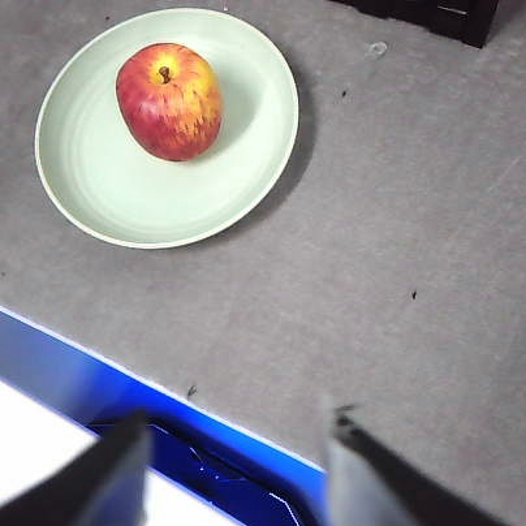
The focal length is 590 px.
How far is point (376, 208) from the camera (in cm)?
41.0
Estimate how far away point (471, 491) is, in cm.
34.9
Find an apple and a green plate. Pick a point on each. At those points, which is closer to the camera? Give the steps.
Apple: at (169, 100), depth ~ 38.3 cm
Green plate: at (132, 198), depth ~ 43.6 cm
Comparison: 38.3 < 43.6
Closer: apple
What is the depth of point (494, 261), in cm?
38.6
